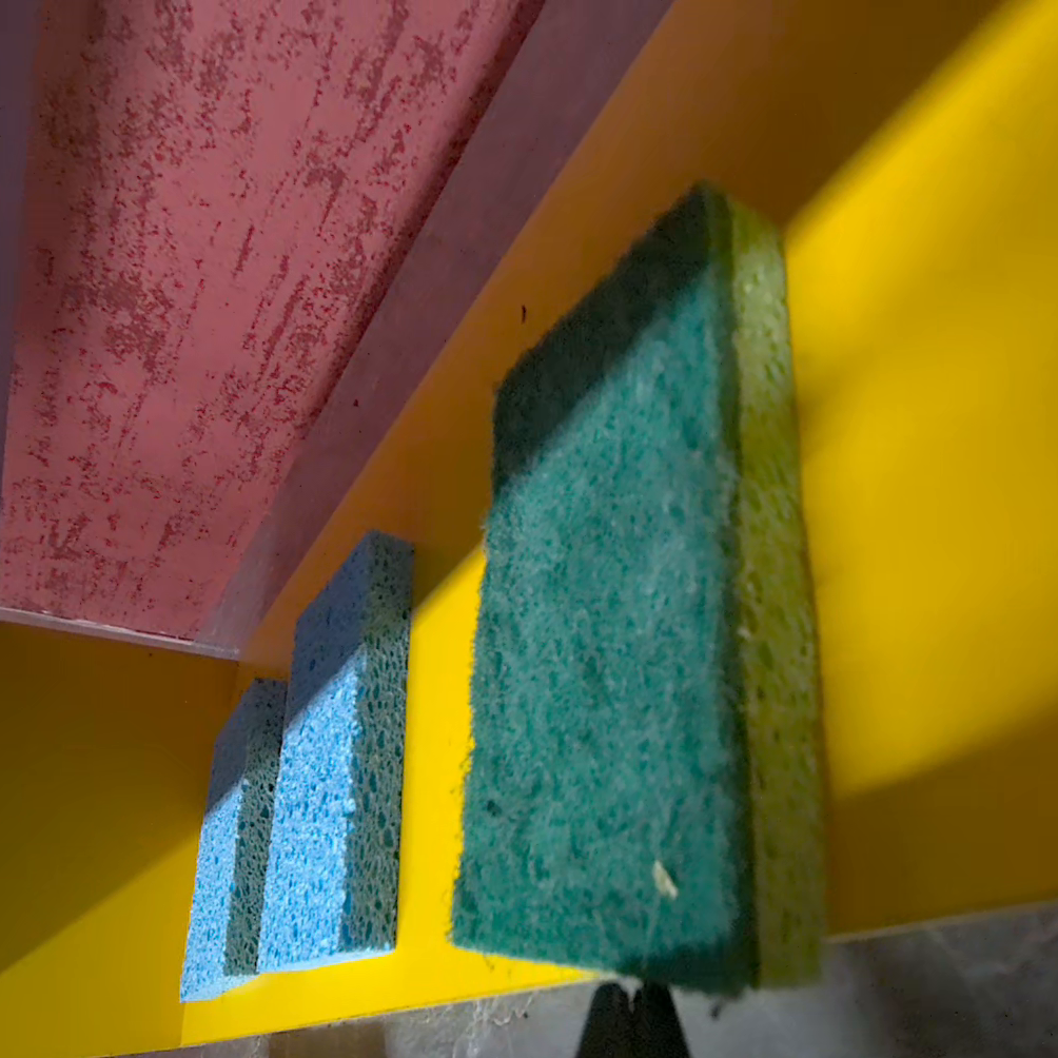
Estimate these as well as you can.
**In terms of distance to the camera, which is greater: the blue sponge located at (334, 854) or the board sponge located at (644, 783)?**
the blue sponge

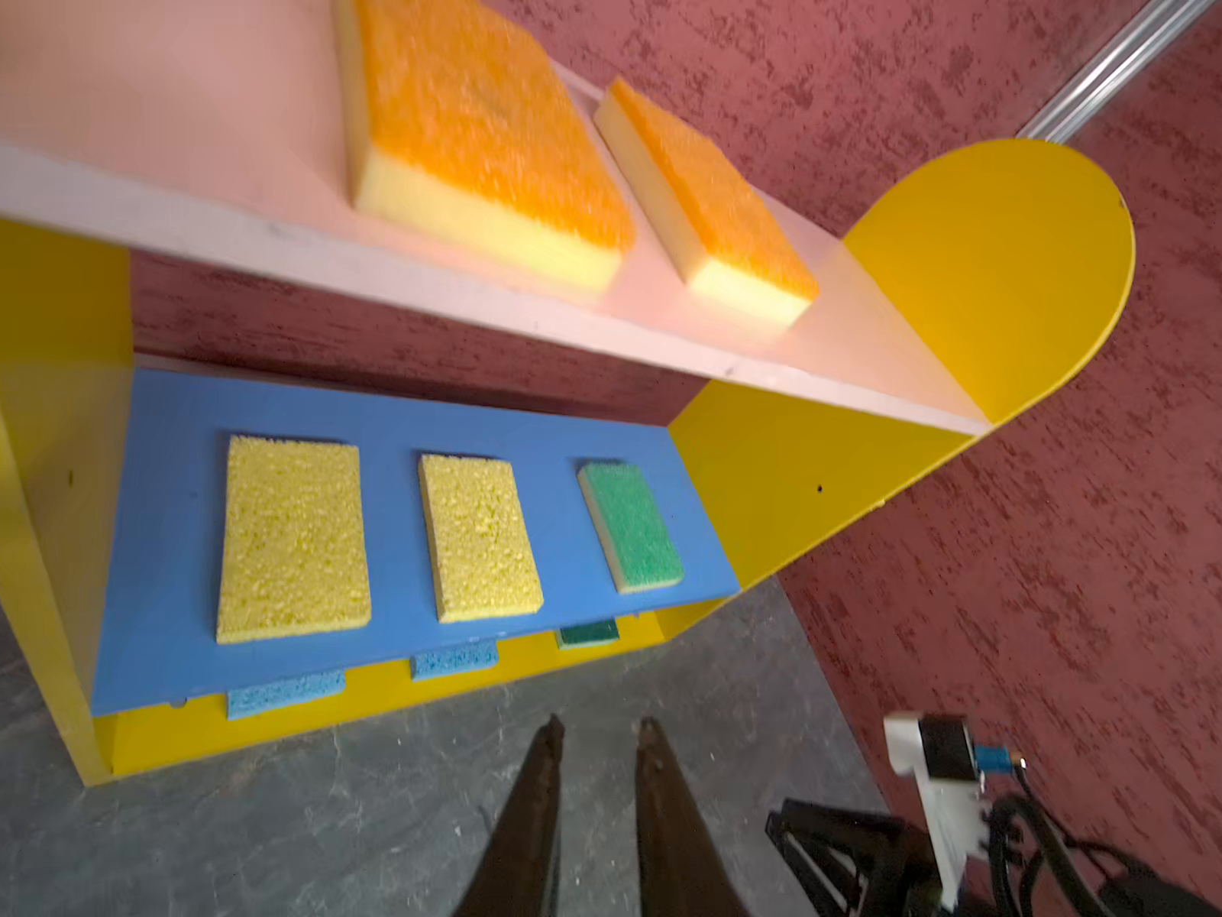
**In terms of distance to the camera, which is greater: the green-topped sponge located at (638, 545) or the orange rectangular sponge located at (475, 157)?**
the green-topped sponge

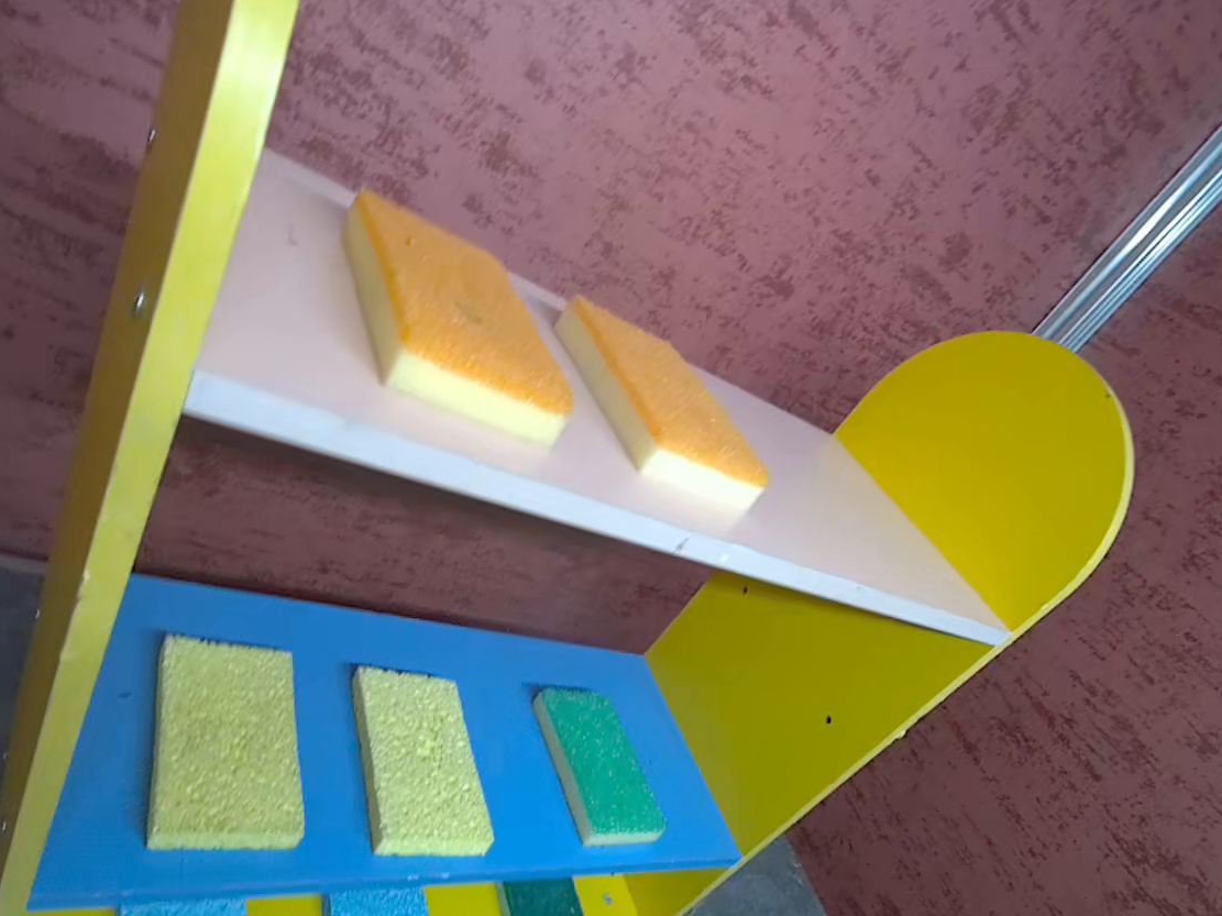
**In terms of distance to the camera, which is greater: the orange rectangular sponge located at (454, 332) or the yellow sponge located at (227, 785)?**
the yellow sponge

